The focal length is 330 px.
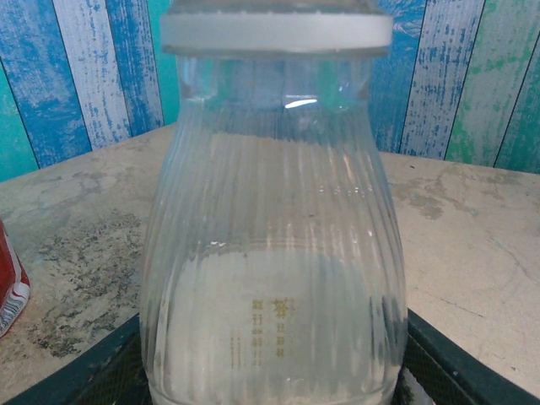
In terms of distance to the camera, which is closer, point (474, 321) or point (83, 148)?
point (474, 321)

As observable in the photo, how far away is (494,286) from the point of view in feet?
0.900

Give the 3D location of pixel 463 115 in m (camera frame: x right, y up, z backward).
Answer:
(0.332, 0.152, -0.565)

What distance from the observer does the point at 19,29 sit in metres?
0.450

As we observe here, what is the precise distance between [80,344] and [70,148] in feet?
1.411

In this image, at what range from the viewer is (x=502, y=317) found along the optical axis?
0.244 m

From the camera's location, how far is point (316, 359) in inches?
2.62

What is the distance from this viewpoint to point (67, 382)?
0.180 ft

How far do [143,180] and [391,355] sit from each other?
1.447 ft

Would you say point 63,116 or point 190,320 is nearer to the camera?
point 190,320

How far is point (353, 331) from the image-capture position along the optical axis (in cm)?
6.8

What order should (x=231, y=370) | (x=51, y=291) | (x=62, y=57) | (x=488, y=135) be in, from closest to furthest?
(x=231, y=370) < (x=51, y=291) < (x=62, y=57) < (x=488, y=135)

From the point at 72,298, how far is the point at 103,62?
1.548 feet

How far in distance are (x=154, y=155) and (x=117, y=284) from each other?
323 mm

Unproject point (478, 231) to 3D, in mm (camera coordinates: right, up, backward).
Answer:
(224, -31, -352)

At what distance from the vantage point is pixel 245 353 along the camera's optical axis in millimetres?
66

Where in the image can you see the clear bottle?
(270, 254)

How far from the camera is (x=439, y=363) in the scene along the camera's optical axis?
0.064 m
